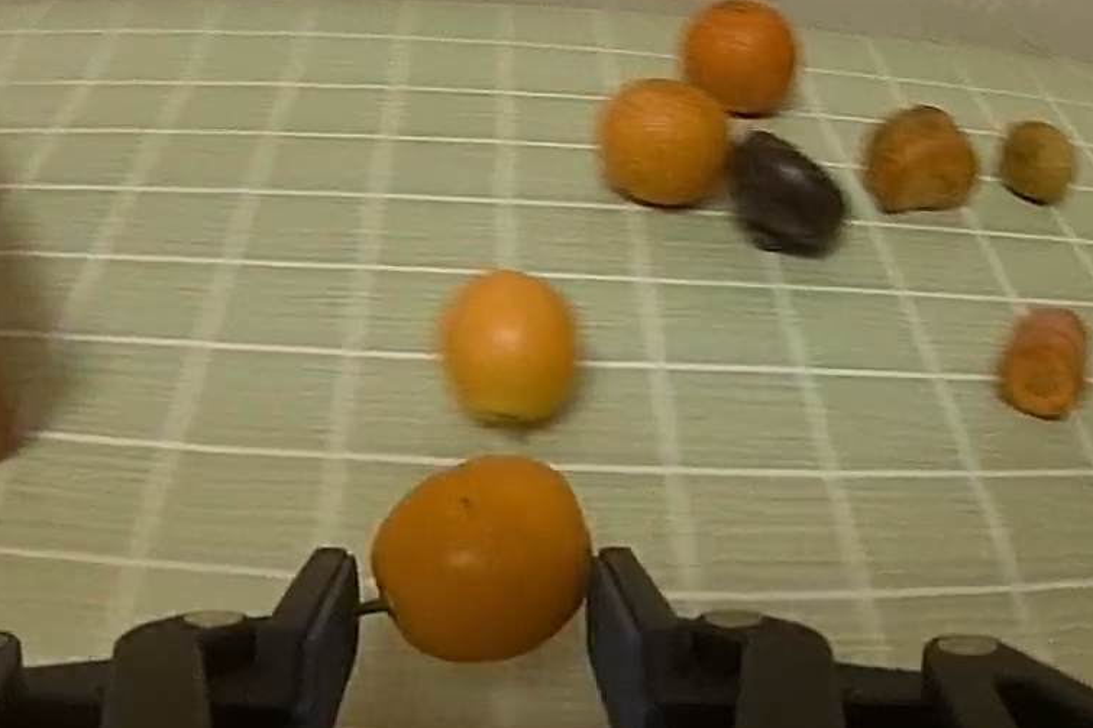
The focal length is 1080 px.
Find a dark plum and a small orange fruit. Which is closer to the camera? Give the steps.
Dark plum: at (783, 194), depth ≈ 29.0 cm
Small orange fruit: at (484, 560), depth ≈ 14.3 cm
Compare the depths: 14.3 < 29.0
Answer: small orange fruit
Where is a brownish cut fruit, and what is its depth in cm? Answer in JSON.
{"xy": [921, 158], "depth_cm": 31.1}
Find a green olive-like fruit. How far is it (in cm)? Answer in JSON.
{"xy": [1037, 162], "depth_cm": 32.7}
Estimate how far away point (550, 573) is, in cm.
14.6
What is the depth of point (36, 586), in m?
0.203
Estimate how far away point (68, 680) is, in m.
0.094
